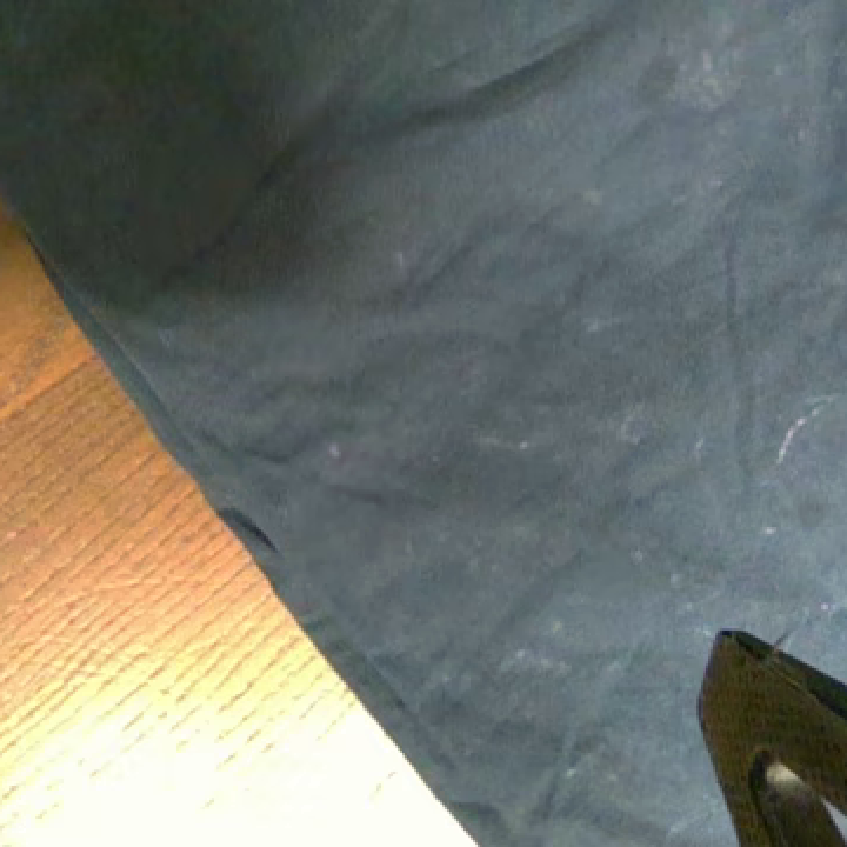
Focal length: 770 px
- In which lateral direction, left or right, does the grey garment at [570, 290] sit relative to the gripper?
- Right
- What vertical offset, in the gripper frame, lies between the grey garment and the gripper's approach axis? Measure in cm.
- 1.6 centimeters up
